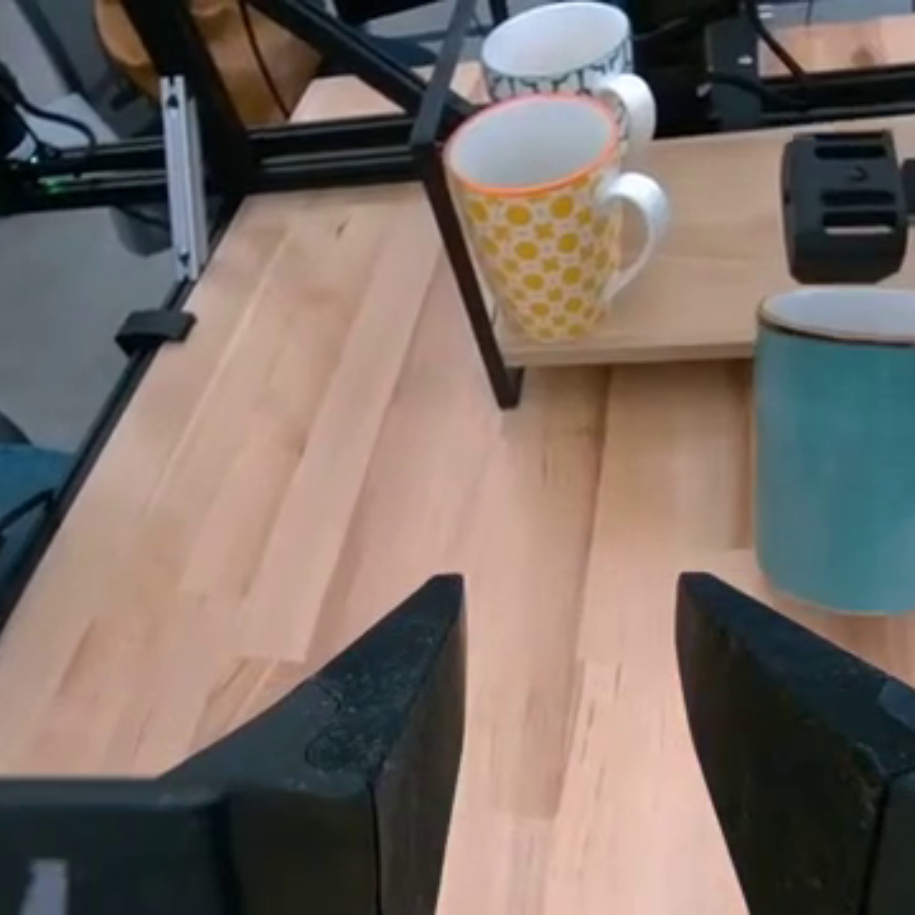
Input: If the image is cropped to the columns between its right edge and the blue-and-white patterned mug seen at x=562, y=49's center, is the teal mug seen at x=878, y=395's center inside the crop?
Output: Yes
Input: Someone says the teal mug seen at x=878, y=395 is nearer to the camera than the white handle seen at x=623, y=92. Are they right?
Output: Yes
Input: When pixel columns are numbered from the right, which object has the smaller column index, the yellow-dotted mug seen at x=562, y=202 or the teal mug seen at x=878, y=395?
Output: The teal mug
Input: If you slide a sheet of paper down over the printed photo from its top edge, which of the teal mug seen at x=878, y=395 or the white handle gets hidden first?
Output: The white handle
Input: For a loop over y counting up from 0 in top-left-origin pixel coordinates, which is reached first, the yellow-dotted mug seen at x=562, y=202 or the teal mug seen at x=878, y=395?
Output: The yellow-dotted mug
